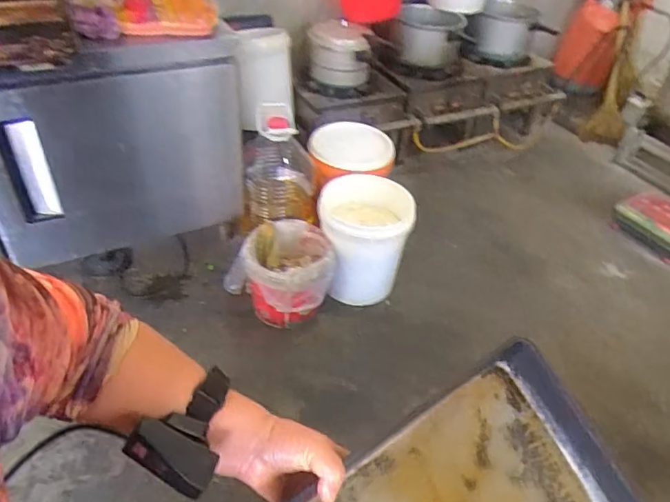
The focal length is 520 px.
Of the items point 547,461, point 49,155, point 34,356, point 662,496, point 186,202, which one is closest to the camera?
point 34,356

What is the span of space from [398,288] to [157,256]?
0.923 m

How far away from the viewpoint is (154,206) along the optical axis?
5.631 ft

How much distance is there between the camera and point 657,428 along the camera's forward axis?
5.084ft

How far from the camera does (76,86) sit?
1329 millimetres

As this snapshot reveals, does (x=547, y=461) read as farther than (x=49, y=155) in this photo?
No

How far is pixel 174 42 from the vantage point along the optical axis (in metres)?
1.343

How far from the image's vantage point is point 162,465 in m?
0.393

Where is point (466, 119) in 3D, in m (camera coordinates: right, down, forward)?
(0.615, -0.615, 2.420)

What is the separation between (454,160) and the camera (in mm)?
2600

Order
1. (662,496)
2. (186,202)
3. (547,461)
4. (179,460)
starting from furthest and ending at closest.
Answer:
(186,202), (662,496), (547,461), (179,460)

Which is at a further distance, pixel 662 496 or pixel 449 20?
pixel 449 20

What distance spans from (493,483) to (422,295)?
145.9cm

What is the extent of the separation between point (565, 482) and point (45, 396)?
1.813 feet

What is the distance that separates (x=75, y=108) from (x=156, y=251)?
0.580 metres

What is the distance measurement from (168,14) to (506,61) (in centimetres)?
178.6

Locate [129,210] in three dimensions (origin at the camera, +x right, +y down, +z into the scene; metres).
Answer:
(-0.675, -0.133, 1.703)

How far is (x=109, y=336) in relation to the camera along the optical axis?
0.414 m

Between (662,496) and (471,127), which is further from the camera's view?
(471,127)

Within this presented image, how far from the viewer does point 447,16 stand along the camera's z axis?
242.7 centimetres

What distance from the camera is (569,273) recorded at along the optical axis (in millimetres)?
2000

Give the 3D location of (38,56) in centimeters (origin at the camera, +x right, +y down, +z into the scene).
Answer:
(-64.0, -42.0, 111.8)

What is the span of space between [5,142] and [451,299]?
151.4 cm
